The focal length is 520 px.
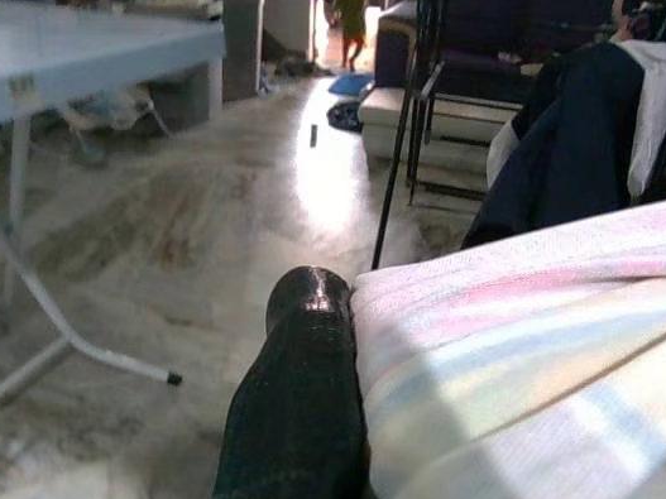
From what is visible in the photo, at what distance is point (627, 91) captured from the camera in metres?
0.651

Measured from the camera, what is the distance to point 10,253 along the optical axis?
0.908 m

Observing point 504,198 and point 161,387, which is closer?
point 504,198

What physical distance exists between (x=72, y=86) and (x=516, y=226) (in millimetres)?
536

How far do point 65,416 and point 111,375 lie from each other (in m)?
0.121

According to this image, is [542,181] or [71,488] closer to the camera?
[542,181]

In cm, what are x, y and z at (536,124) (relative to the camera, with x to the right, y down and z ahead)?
(25.5, -15.7, 65.8)

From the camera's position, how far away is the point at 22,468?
877 millimetres

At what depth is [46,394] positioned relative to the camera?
1.005 meters

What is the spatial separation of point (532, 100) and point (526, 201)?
0.200 m

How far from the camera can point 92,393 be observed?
1019 millimetres

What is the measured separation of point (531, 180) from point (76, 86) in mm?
551

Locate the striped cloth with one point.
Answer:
(535,377)

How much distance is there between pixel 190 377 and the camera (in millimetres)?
1085

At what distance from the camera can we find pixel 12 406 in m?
0.975

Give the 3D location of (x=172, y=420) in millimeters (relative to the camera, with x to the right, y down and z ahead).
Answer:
(-314, 334, 986)

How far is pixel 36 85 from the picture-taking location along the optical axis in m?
0.538
